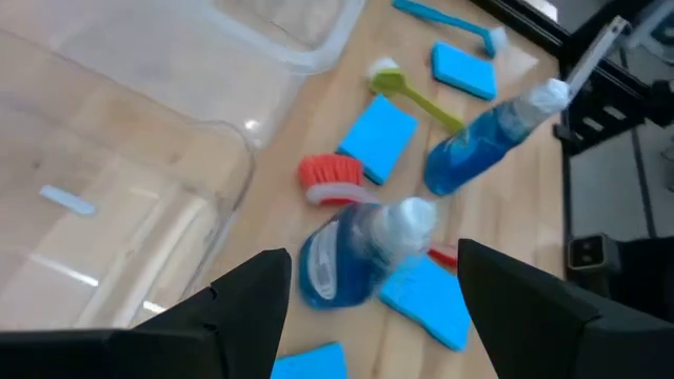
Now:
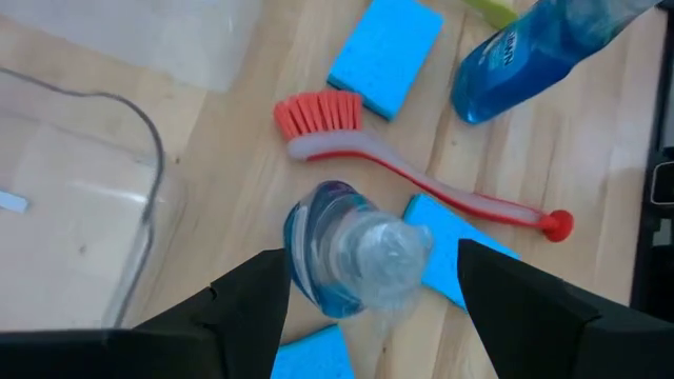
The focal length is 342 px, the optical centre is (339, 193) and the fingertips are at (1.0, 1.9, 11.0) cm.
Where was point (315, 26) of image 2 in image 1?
[329, 115]
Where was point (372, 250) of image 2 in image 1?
[408, 214]
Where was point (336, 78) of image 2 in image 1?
[344, 150]
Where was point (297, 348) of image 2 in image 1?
[302, 358]
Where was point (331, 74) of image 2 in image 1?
[340, 147]
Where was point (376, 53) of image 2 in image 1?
[373, 137]
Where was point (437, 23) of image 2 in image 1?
[413, 125]
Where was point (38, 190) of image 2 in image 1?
[105, 202]
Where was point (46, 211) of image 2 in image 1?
[108, 218]
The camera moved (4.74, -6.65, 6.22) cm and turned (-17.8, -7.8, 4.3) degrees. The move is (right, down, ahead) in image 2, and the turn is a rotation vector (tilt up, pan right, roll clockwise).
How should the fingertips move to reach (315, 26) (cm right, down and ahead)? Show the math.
In image 1: (329, 115)
Lens distortion: small
Corrected for the turn = (329, 115) rotated by (17.8, 7.8, -4.3) degrees = (367, -11)
Parallax in x = 367 - 315 = 52 px
Pixels from centre = 367 - 339 = 28 px
Depth = (focal length · move right - pixels from centre · move ahead) / parallax = (342 · 4.74 - 28 · 6.22) / 52 = (1621.08 - 174.16) / 52 = 1446.92 / 52 = 27.8 cm
Right of the camera = (x - centre x) · depth / focal length = (315 - 339) · 27.8 / 342 = -2.0 cm
Down from the camera = (y - centre y) · depth / focal length = (26 - 193) · 27.8 / 342 = -13.6 cm
Offset = (right, down, depth) - fingertips = (-2.0, -13.6, 27.8) - (1.0, 1.9, 11.0) = (-3.0, -15.5, 16.8) cm
Between the fingers? no
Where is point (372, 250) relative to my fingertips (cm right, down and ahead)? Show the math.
In image 1: (408, 214)
Lens distortion: small
Corrected for the turn = (408, 214) rotated by (17.8, 7.8, -4.3) degrees = (459, 97)
Parallax in y = 97 - 250 = -153 px
Pixels from centre = 97 - 193 = -96 px
Depth = (focal length · move down - pixels from centre · move ahead) / parallax = (342 · (-6.65) - (-96) · 6.22) / (-153) = (-2274.3 - (-597.12)) / (-153) = -1677.18 / (-153) = 11.0 cm
Right of the camera = (x - centre x) · depth / focal length = (372 - 339) · 11.0 / 342 = 1.1 cm
Down from the camera = (y - centre y) · depth / focal length = (250 - 193) · 11.0 / 342 = 1.8 cm
Offset = (right, down, depth) - fingertips = (1.1, 1.8, 11.0) - (1.0, 1.9, 11.0) = (0.1, -0.1, 0.0) cm
Between the fingers? yes
